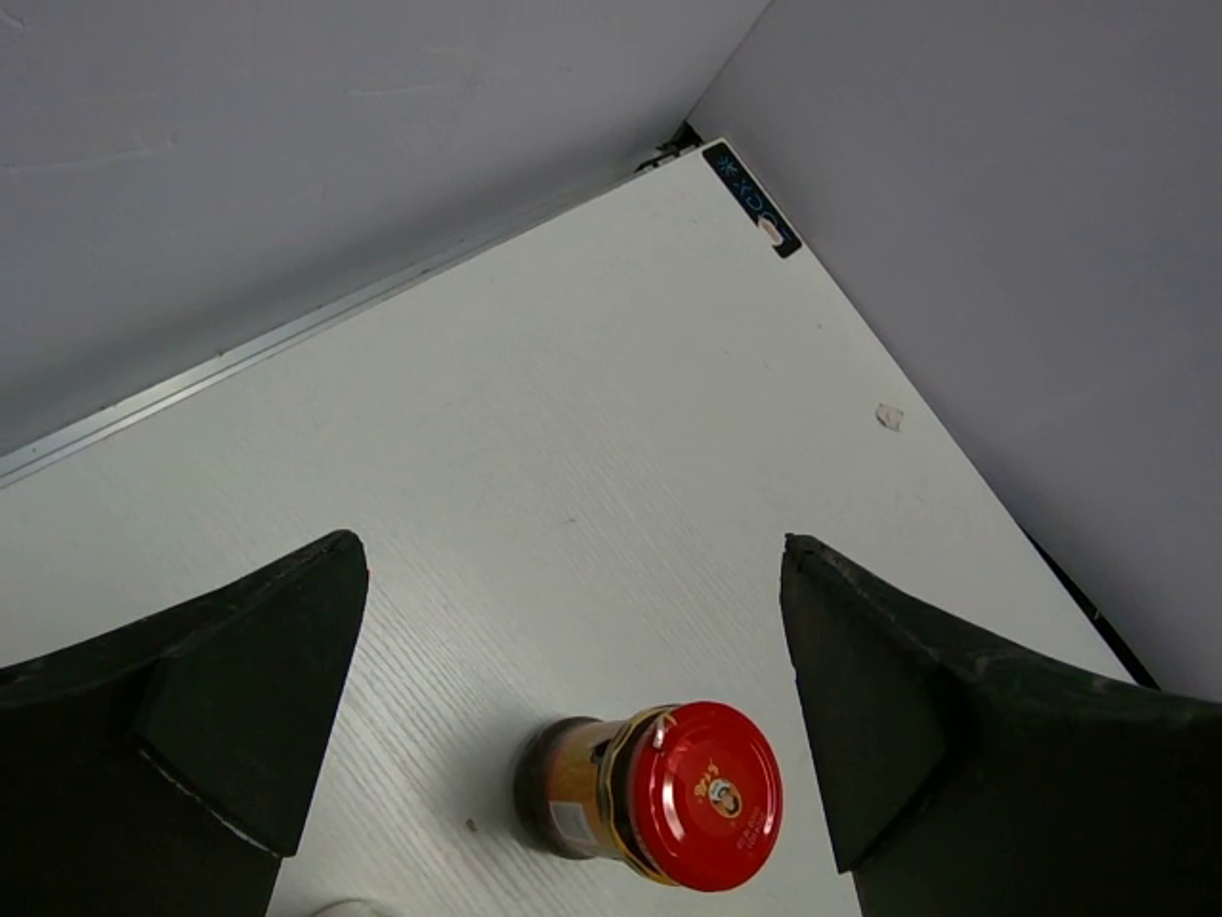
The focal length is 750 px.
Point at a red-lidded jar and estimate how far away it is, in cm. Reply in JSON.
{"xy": [669, 791], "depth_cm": 26.6}
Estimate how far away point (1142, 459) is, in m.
0.569
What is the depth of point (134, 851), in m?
0.076
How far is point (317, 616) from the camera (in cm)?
12.4
